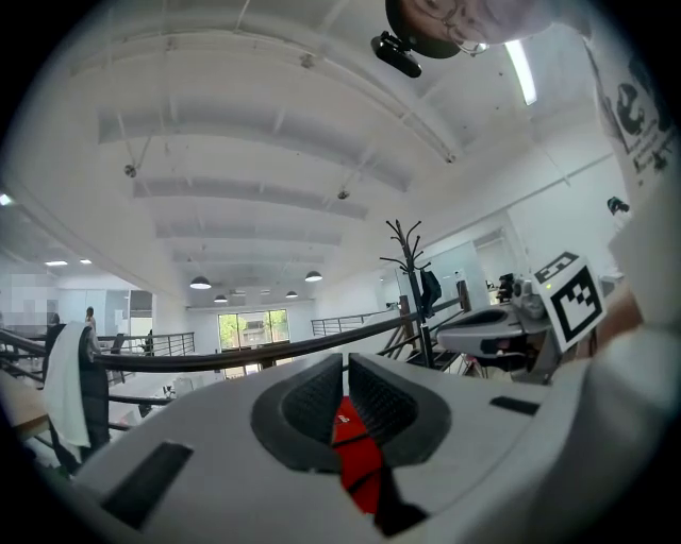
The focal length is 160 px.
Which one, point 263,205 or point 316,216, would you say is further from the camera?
point 316,216

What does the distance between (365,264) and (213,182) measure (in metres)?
4.234

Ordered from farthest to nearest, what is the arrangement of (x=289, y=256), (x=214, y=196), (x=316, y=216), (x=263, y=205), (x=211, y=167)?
(x=289, y=256) > (x=316, y=216) > (x=263, y=205) > (x=214, y=196) > (x=211, y=167)

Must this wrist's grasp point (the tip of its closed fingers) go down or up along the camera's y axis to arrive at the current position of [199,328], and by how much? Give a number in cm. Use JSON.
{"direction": "down", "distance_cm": 241.7}

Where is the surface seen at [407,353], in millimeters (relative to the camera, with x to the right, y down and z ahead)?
(1578, 1991, 3566)

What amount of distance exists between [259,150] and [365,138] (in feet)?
5.733

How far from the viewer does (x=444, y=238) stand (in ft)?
9.499

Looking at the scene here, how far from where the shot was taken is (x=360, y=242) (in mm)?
4819

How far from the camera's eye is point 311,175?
2884mm

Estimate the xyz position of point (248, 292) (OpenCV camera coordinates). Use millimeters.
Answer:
(-3860, 826, 6023)

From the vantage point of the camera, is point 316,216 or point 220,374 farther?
point 220,374

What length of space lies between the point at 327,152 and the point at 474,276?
4.580m

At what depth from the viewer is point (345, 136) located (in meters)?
2.108

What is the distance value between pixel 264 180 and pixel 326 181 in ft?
4.113

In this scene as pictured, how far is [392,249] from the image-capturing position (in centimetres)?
390.1

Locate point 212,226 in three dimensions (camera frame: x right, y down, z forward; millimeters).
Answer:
(-3497, -1233, 3542)

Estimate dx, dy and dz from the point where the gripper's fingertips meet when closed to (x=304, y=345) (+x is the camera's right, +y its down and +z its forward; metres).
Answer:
(-0.225, 0.368, 0.753)

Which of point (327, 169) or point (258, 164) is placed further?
point (327, 169)

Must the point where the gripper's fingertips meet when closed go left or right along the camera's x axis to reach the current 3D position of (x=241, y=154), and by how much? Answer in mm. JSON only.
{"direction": "left", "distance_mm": 1689}

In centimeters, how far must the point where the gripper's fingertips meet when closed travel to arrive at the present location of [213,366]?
91.8

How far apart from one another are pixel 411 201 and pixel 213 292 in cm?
793.0

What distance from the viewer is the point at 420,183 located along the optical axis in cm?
303.9

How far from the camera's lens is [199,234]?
3.441 m

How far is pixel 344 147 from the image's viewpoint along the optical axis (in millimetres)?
2311

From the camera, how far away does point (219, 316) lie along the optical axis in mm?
6138

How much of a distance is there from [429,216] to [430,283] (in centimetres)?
266.1

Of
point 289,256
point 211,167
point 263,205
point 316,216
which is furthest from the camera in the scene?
point 289,256
